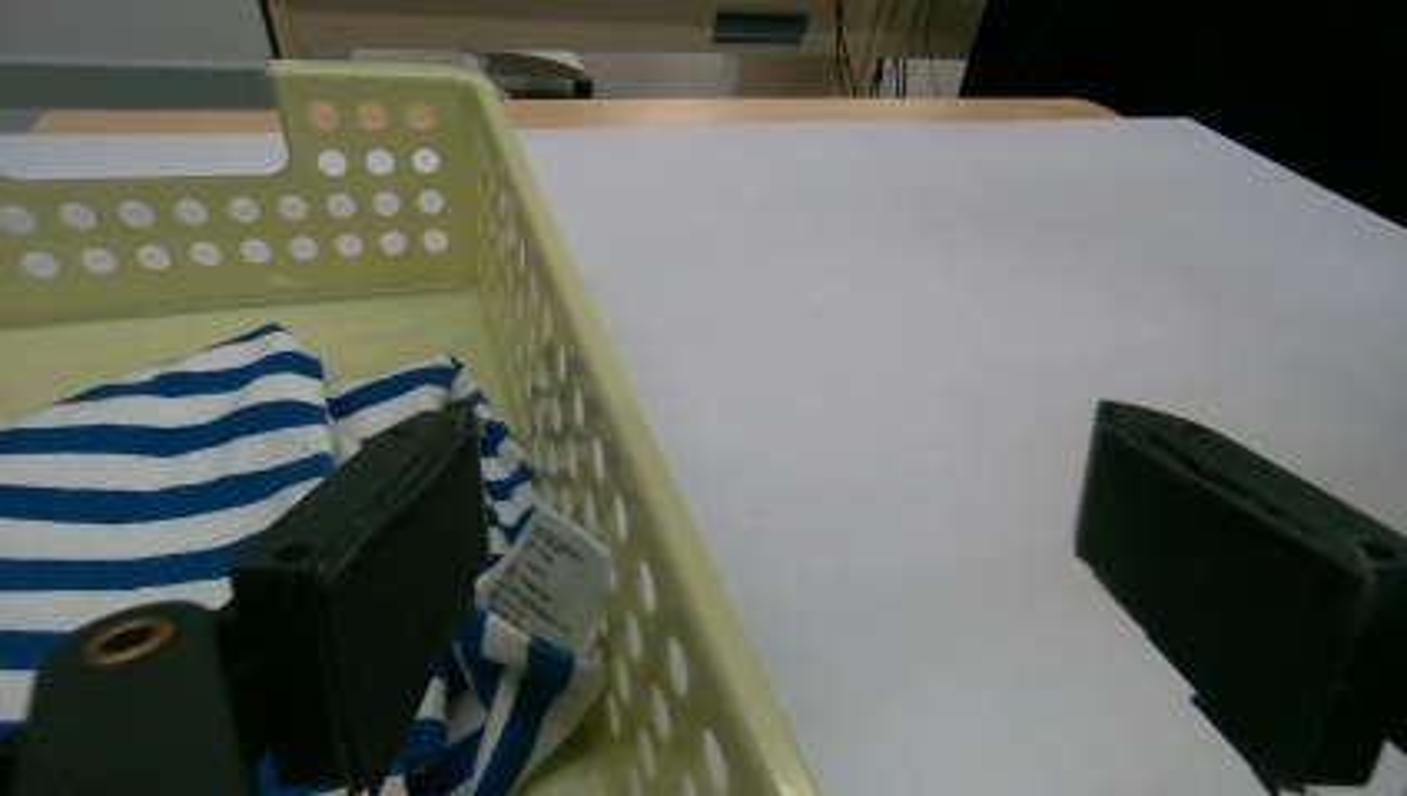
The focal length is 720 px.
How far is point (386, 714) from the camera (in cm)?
6.8
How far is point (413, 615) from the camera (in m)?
0.073
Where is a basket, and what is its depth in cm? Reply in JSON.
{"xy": [383, 247], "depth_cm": 26.7}
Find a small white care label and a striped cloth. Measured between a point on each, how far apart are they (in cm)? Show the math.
Small white care label: at (545, 588), depth: about 14.6 cm
Striped cloth: at (157, 465), depth: about 17.7 cm
Offset across the image: about 10.5 cm
Depth offset = 17.7 - 14.6 = 3.1 cm
Straight-line distance = sqrt(offset across the image^2 + depth offset^2) = sqrt(10.5^2 + 3.1^2) = 10.9 cm
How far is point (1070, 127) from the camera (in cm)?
54.8
